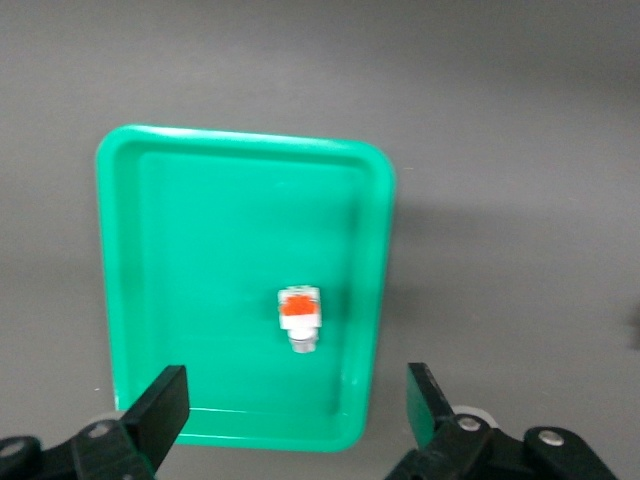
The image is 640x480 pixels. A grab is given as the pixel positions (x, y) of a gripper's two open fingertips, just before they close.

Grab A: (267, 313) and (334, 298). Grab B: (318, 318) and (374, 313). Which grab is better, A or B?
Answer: A

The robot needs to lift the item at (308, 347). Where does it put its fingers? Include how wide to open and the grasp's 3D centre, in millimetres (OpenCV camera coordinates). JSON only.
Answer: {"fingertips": [[274, 318], [329, 313]], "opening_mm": 58, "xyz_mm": [-22, 74, 402]}

